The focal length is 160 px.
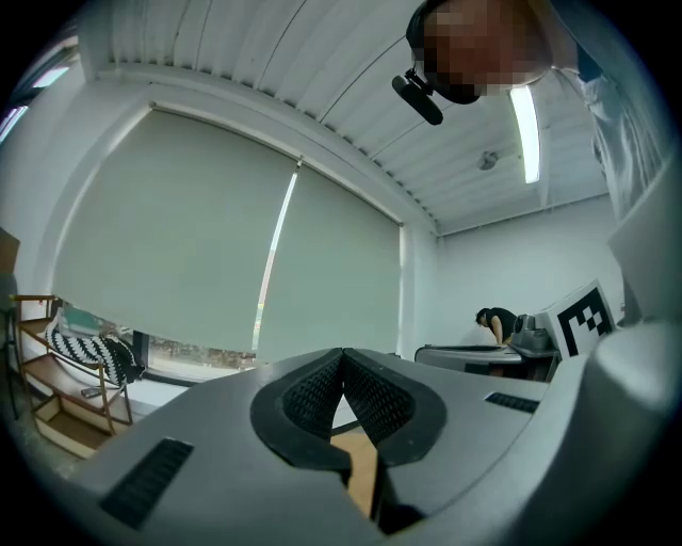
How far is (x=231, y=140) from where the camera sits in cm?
110.3

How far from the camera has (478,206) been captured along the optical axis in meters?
2.19

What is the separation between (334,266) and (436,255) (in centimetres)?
235.4

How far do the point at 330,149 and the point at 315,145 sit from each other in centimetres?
17.2

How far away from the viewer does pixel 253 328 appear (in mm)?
1081

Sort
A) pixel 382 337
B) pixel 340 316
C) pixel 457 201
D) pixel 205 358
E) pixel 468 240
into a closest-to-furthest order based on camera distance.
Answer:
1. pixel 205 358
2. pixel 340 316
3. pixel 382 337
4. pixel 457 201
5. pixel 468 240

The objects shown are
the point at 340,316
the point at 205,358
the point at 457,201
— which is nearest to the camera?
the point at 205,358

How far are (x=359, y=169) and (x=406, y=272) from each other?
5.206 feet

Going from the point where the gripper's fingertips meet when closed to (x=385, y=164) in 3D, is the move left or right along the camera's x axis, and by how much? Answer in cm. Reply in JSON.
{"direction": "right", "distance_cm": 58.8}

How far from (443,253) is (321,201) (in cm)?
263.0

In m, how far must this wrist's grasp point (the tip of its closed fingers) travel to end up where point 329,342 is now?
1.49

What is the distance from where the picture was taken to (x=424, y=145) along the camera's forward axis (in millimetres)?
1488

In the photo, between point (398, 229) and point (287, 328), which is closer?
point (287, 328)

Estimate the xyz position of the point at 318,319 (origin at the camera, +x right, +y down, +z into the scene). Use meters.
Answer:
(-0.202, 0.444, 1.423)

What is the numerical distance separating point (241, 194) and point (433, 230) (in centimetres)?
311.5

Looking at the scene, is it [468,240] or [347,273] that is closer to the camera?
[347,273]

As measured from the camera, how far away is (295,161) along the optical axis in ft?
4.96

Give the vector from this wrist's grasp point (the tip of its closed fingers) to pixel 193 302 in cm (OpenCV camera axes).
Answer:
(-100.3, 16.2, 75.1)

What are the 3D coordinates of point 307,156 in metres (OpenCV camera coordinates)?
(-0.348, -1.213, 1.483)

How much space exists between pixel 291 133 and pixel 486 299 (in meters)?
3.58

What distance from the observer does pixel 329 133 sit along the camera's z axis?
4.817 ft

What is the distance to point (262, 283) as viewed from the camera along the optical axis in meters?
1.18

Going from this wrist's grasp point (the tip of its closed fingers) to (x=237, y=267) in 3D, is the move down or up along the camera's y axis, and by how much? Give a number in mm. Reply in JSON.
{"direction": "up", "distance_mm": 79}

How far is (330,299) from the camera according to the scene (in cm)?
154.1

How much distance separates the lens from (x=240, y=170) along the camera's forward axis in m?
1.15

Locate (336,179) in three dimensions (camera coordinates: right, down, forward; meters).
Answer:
(-0.049, -1.099, 1.796)
